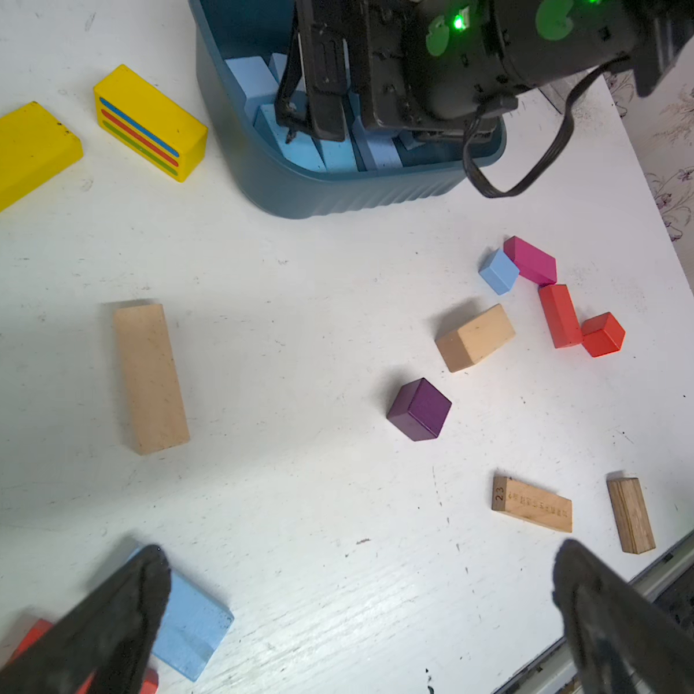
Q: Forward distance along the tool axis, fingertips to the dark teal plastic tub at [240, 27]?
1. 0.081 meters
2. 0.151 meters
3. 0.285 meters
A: 3. 0.285 meters
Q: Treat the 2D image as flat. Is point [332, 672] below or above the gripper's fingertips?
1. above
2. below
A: 2. below
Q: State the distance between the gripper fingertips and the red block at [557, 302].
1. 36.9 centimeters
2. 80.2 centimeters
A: 1. 36.9 centimeters
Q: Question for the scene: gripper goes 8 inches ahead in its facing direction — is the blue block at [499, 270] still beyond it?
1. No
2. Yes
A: 2. Yes
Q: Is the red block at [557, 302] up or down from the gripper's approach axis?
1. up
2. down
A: 2. down
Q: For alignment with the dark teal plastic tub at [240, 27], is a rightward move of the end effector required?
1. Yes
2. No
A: 2. No
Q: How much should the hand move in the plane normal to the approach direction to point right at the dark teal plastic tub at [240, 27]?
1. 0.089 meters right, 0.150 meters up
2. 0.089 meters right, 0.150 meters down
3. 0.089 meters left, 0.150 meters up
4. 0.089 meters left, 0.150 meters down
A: 3. 0.089 meters left, 0.150 meters up
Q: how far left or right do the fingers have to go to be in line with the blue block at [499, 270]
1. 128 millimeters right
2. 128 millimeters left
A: 1. 128 millimeters right
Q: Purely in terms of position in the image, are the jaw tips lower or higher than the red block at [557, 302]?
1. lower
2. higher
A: 1. lower
